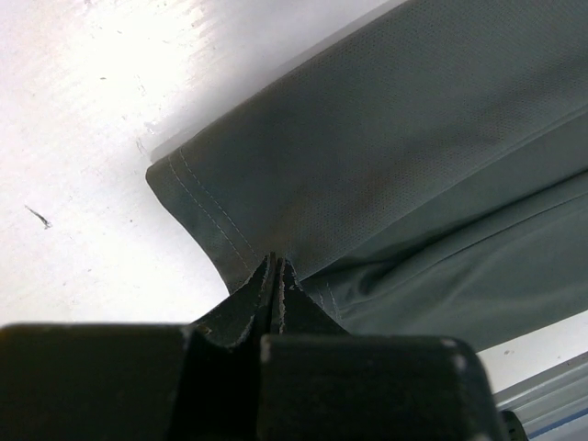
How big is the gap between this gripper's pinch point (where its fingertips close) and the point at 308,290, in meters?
0.057

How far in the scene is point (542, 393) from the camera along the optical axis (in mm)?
307

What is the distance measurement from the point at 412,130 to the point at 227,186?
0.091 metres

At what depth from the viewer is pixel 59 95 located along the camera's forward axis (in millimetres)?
151

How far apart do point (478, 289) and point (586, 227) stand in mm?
75

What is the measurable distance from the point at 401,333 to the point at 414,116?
14.1 cm

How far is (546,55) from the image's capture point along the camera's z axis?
0.162m

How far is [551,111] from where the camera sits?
0.171 metres

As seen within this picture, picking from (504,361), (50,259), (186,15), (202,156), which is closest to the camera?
(186,15)

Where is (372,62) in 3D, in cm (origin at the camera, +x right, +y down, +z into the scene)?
(3.5, -7.0, 15.5)

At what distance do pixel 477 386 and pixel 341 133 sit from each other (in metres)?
0.146

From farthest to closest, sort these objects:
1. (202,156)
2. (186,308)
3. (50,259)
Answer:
(186,308), (50,259), (202,156)

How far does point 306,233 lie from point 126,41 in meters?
0.112

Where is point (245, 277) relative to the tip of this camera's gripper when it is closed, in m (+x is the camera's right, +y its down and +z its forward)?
(-0.018, 0.010, 0.034)

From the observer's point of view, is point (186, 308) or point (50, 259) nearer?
point (50, 259)

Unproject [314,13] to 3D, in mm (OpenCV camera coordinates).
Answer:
(9, -88, 149)

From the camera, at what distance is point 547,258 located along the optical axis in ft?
0.728

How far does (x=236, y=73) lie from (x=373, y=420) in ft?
0.506

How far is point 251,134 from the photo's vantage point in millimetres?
163

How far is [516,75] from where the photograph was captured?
0.164 metres

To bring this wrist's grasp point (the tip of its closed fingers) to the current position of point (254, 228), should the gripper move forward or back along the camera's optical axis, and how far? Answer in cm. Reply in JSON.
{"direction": "forward", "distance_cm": 2.7}

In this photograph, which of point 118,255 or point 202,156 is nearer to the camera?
point 202,156

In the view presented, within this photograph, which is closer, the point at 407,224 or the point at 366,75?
the point at 366,75

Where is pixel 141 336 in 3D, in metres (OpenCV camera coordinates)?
(-0.014, 0.011, 0.033)

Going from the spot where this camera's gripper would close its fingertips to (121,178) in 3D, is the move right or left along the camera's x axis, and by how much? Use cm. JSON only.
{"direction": "left", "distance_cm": 7.6}

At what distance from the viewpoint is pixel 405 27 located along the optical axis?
151 mm

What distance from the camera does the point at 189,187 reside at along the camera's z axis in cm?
16.9
